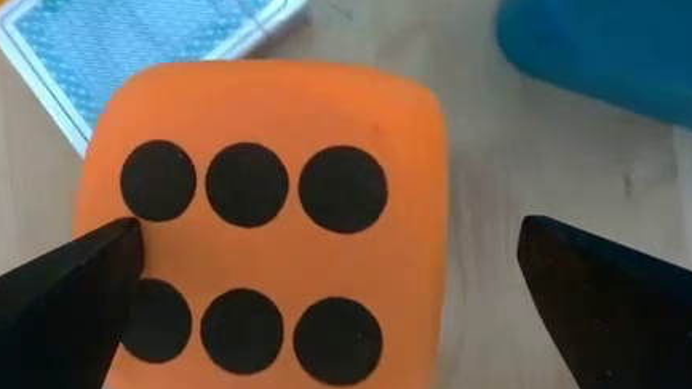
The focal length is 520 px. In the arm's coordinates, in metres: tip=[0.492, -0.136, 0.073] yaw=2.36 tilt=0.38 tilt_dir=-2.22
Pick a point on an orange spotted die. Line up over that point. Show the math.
Orange spotted die: at (270, 159)
Spot straight below the gripper: (328, 236)
Gap right in the picture ≈ -0.011 m
Gap up in the picture ≈ 0.016 m
Picture right, in the arm's axes = (cos(yaw), sin(yaw)) = (cos(2.36), sin(2.36)) = (-0.710, 0.704)
Picture up, in the arm's axes = (-sin(yaw), cos(yaw)) = (-0.704, -0.710)
Move = gap right × picture right + gap up × picture up = -0.011 × (-0.710, 0.704) + 0.016 × (-0.704, -0.710) = (-0.003, -0.019) m
Goal = tip + move = (0.492, -0.136) + (-0.003, -0.019) = (0.489, -0.155) m
Distance to move = √((-0.003)² + (-0.019)²) = 0.019 m
Lined up before moving (within 0.02 m)? 0.019 < 0.02, so yes
